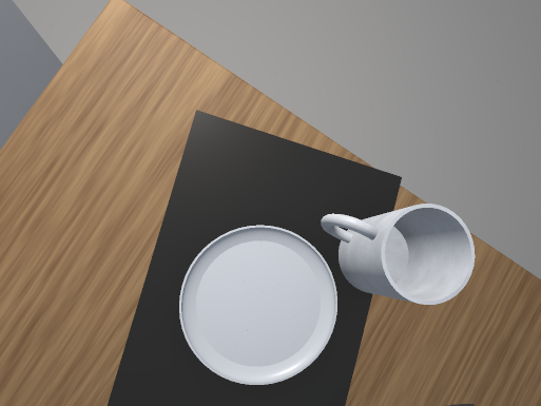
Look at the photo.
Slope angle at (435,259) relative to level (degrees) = 90
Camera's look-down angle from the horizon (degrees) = 79
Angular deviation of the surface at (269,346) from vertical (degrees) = 90
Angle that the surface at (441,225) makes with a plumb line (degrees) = 0
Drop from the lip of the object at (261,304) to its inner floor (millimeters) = 9
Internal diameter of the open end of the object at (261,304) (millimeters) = 142
